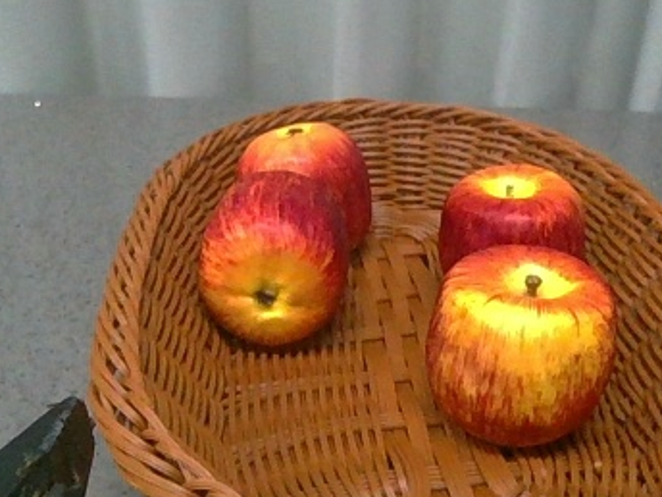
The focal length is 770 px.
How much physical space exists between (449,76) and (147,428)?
0.541 metres

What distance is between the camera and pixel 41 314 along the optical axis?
0.377 m

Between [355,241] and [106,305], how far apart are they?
0.153 metres

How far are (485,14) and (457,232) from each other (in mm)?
368

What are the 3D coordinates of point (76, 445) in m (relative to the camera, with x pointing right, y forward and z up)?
(-0.031, 0.094, -0.024)

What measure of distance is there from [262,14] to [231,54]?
4.4cm

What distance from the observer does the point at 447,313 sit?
27.9cm

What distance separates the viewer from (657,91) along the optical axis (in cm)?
66.4

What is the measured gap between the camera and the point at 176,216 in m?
0.337

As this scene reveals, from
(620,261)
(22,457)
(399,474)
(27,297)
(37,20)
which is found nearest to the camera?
(22,457)

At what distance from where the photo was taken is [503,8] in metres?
0.641

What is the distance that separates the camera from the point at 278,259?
0.313m

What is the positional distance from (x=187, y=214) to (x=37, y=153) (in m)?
0.258

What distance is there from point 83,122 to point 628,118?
17.79 inches

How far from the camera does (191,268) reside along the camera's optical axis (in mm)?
334

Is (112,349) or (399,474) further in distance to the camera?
(399,474)

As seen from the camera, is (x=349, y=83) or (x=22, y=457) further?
(x=349, y=83)

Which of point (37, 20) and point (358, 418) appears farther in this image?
point (37, 20)

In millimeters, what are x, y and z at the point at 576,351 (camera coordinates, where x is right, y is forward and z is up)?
(82, 257, -34)

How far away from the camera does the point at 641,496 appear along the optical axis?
0.261 meters

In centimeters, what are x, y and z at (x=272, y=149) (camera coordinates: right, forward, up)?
(-2.9, 37.7, 4.9)

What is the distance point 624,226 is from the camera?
1.185 feet

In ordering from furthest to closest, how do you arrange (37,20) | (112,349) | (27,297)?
1. (37,20)
2. (27,297)
3. (112,349)
